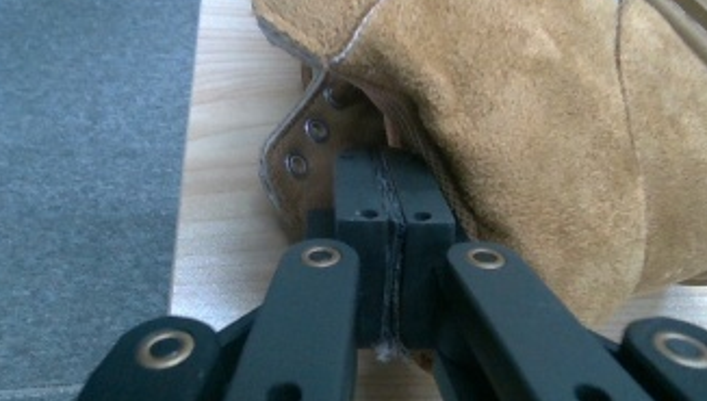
So how far away from us is the spot at x=131, y=161 in this picture in m? -> 0.853
quick q: the spot at x=53, y=334 farther from cam than the spot at x=551, y=152? Answer yes or no. -> yes
depth of the spot at x=675, y=289
Give it in m. -> 0.189
Find the distance between the spot at x=16, y=363 and the camera. Give it in m. -> 0.651
Between the spot at x=155, y=298 and the spot at x=697, y=222, what's closest to the camera? -> spot at x=697, y=222
If you stretched a string from the spot at x=131, y=161 straight to the spot at x=697, y=222, how long would it be in m? -> 0.887
Between the spot at x=16, y=363 and the spot at x=551, y=152, how far is it in m? -> 0.793
